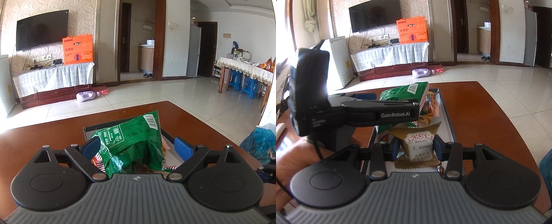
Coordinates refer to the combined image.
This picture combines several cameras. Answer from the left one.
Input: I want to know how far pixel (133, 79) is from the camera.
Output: roughly 272.2 cm
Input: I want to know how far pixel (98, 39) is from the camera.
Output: roughly 181.4 cm
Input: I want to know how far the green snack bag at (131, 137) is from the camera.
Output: roughly 15.0 cm
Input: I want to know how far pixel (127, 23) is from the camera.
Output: roughly 299.1 cm
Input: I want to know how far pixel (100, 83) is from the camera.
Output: roughly 216.4 cm
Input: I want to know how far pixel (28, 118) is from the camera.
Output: roughly 113.3 cm
